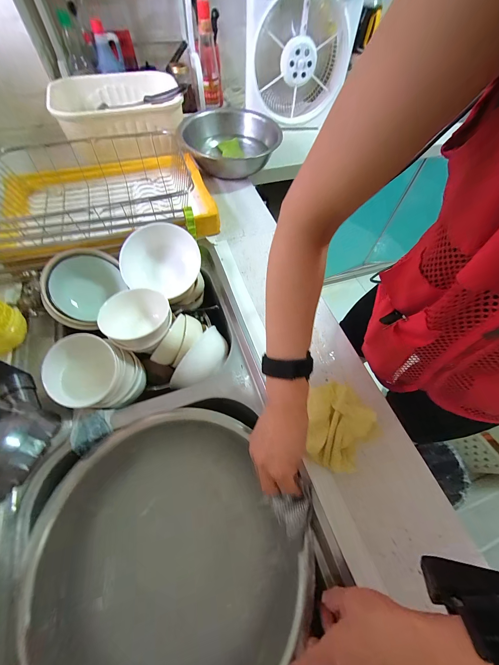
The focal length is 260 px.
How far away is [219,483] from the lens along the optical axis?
0.396m

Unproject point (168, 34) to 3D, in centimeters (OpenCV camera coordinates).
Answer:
(-30.6, -112.2, 96.7)

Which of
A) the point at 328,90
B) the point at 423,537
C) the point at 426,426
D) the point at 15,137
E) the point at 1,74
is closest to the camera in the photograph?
the point at 423,537

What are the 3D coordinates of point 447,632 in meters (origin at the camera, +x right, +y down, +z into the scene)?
(0.154, 0.233, 0.199)

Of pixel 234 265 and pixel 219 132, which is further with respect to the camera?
pixel 219 132

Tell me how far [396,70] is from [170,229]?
16.27 inches

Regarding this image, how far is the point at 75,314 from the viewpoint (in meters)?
0.528

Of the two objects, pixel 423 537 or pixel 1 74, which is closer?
pixel 423 537

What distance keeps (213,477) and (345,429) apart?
0.700 feet

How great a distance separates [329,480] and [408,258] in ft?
1.078

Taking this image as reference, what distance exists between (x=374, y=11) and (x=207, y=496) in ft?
5.387

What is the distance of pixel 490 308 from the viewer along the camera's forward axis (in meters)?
0.236

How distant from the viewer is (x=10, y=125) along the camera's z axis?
76.1 cm

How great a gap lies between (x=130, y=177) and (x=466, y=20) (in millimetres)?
719

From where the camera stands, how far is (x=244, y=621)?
31.6cm

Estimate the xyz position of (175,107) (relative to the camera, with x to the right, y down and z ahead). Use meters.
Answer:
(-0.201, -0.615, 0.701)

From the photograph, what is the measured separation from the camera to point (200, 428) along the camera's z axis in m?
0.416

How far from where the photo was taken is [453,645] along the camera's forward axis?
0.194m

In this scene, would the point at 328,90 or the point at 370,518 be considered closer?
the point at 370,518

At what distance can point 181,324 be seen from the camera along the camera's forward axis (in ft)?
1.581

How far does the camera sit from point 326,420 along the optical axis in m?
0.382

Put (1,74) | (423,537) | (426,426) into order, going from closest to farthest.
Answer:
(423,537) < (426,426) < (1,74)

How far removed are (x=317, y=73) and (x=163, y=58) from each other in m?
0.574
